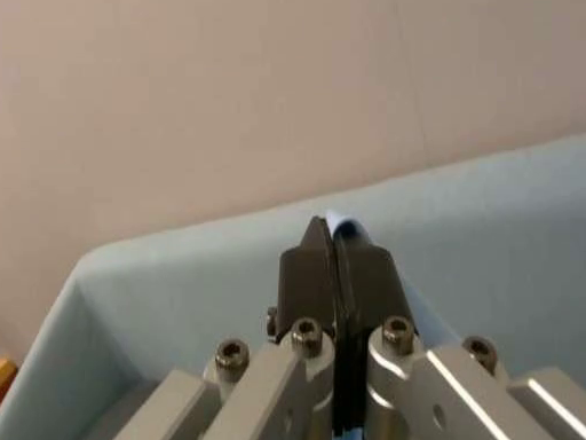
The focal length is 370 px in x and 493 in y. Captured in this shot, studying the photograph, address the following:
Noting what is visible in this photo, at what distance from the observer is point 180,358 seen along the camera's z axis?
1.16 meters

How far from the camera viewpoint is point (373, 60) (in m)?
0.66

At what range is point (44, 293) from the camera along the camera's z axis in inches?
67.42

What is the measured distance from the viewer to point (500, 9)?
0.55 meters

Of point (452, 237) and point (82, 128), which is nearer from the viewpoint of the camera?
point (452, 237)

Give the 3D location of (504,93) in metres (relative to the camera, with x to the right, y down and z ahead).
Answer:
(0.333, -0.149, 0.590)

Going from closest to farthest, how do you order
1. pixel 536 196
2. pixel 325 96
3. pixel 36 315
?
1. pixel 536 196
2. pixel 325 96
3. pixel 36 315

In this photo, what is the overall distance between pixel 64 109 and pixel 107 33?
0.31m

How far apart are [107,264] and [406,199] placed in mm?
986

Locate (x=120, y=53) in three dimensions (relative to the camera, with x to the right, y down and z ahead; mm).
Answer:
(-423, -305, 918)

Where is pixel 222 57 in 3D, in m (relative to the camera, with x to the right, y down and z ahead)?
(-0.150, -0.257, 0.798)

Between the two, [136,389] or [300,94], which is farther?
[136,389]

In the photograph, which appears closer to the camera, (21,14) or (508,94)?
(508,94)

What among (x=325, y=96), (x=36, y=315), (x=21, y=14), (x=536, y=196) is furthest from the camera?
(x=36, y=315)

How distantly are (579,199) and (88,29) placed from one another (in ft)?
3.42

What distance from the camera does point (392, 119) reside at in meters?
0.69

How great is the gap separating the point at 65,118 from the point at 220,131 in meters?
0.57

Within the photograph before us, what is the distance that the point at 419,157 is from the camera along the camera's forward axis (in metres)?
0.70

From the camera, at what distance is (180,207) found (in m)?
1.07

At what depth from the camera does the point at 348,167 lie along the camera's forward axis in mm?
773

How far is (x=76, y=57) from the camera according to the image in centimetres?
99.3

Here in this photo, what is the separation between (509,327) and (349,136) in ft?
1.24

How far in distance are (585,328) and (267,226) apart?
57.0cm
